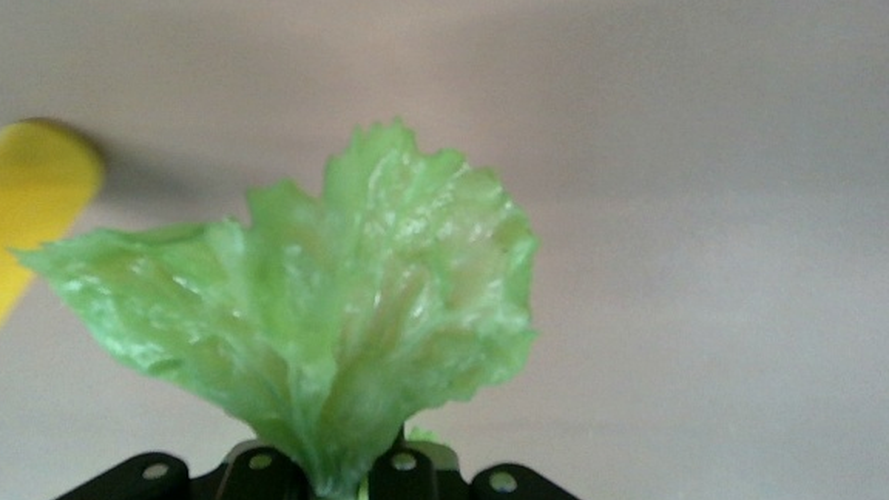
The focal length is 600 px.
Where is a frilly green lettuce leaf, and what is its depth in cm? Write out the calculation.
Location: (366, 304)
Endpoints: (256, 190), (360, 480)
Span in pixels = √((360 - 256)² + (480 - 190)²) = 308 px
True span ≈ 6.3 cm
Depth = focal length · true span / span in pixels = 600 · 6.3 / 308 = 12.3 cm
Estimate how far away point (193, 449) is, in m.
0.478
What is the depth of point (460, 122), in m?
0.232
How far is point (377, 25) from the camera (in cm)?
21.0
